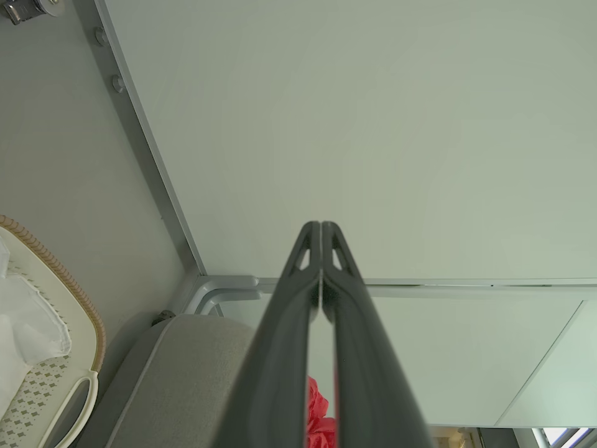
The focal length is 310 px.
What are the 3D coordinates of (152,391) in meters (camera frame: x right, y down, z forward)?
(-0.279, 0.321, 0.592)

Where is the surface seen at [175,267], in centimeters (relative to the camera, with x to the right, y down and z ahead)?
(-35.9, 12.7, 90.4)

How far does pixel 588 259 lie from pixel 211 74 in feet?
3.160

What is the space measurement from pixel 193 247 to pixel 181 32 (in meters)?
0.533

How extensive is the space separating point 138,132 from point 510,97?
2.634 feet

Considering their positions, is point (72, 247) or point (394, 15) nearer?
point (394, 15)

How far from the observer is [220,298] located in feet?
3.122

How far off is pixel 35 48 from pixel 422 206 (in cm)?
79.5

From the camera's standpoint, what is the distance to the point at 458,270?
0.775 m

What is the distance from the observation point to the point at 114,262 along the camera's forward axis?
0.670m

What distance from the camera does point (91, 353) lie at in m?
0.458

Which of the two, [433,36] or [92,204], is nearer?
[433,36]

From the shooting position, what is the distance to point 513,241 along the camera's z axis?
699mm

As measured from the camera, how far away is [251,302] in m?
0.974

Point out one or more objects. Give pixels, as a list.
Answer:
- straight wall rail [150,162]

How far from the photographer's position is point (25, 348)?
1.429 ft

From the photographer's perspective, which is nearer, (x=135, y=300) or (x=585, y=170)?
(x=585, y=170)

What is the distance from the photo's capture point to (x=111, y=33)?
566 mm
